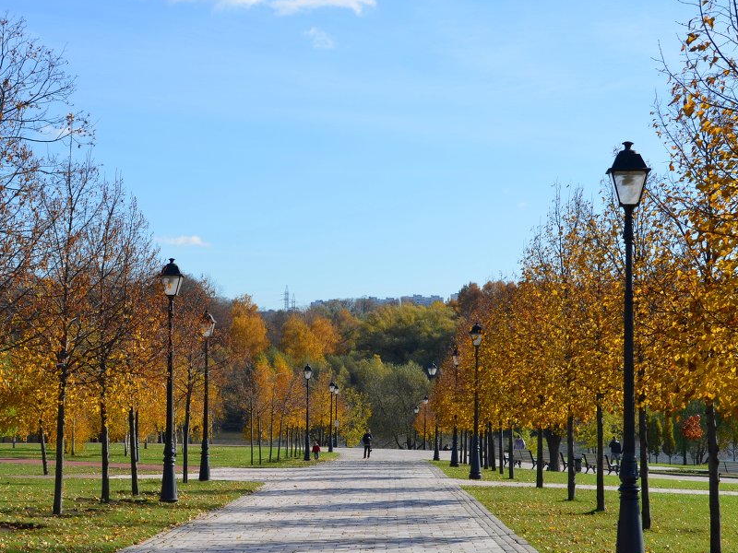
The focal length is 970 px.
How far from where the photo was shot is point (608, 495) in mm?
28117

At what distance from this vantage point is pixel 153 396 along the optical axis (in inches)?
1109

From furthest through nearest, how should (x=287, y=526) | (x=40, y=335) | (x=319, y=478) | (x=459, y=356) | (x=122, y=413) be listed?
(x=459, y=356) → (x=319, y=478) → (x=122, y=413) → (x=287, y=526) → (x=40, y=335)

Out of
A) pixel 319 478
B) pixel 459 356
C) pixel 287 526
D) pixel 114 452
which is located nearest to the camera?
pixel 287 526

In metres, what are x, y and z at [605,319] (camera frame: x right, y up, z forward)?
(4.91, -0.89, 20.33)

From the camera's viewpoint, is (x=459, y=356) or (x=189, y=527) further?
(x=459, y=356)

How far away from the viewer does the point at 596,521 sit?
19799 mm

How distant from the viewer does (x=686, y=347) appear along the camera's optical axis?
1094 centimetres

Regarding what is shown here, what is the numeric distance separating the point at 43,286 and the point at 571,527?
10536 mm

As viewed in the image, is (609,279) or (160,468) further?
(160,468)

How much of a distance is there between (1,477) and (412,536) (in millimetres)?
18384

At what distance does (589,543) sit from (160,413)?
3517 cm

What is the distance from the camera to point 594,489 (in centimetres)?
3210

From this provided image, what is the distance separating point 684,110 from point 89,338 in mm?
16135

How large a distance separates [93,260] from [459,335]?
39.8m

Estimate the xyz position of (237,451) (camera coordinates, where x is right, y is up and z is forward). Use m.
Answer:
(-8.77, -11.64, 64.85)

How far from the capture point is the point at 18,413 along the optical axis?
125 ft

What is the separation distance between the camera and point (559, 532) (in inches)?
693

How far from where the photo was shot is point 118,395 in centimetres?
2084

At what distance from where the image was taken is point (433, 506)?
23670 mm

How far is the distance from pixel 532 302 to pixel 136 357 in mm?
12199

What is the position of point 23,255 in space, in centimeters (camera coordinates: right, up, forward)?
(-513, 31, 1430)

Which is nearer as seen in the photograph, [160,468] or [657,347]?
[657,347]
